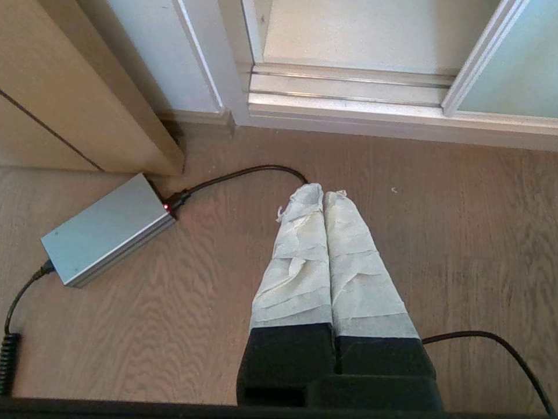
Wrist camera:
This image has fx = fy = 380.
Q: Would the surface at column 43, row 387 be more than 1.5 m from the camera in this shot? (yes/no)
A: no
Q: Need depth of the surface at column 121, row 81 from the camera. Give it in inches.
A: 19
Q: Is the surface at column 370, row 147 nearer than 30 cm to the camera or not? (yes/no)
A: no
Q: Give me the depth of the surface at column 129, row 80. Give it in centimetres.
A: 50
